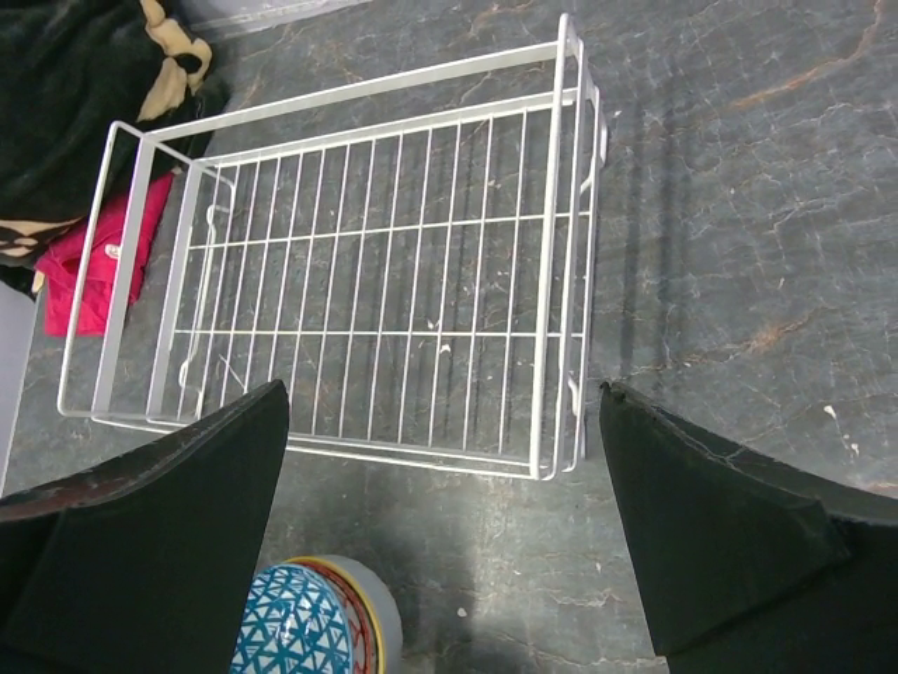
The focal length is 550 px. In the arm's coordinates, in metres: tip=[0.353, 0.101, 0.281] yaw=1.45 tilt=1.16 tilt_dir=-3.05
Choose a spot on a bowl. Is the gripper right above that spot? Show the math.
Bowl: at (295, 631)
Spot straight below the gripper: (606, 437)
Gap right in the picture: about -0.173 m
Gap up in the picture: about -0.118 m
Picture right, in the arm's axes = (cos(yaw), sin(yaw)) = (cos(1.45), sin(1.45)) = (0.121, 0.993)
Picture up, in the arm's axes = (-sin(yaw), cos(yaw)) = (-0.993, 0.121)
Move = gap right * picture right + gap up * picture up = -0.173 * (0.121, 0.993) + (-0.118) * (-0.993, 0.121) = (0.096, -0.186) m
New position = tip + move = (0.353, 0.101) + (0.096, -0.186) = (0.449, -0.085) m
Length of the move = sqrt(0.096^2 + (-0.186)^2) = 0.209 m
Lined up (within 0.02 m)? 0.209 >= 0.02, so no
